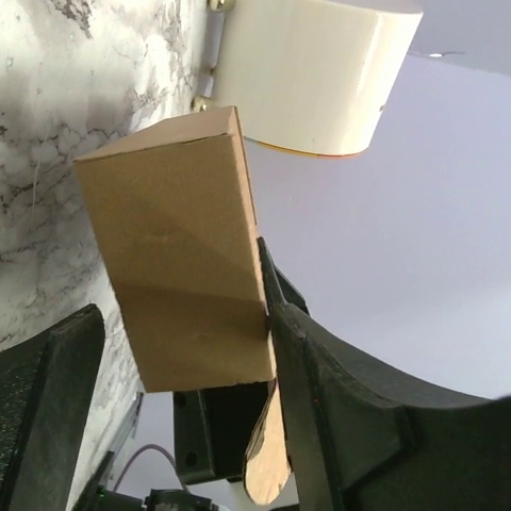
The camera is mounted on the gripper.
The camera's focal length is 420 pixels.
**What is the projected distance from the fingertips to the carton at pixel (168,196) along the approach direction (mm)? Number only.**
17

**how much left or right till im lined up with the carton at pixel (168,196)
Measure in mm. Number only. Count right as positive.**
-5

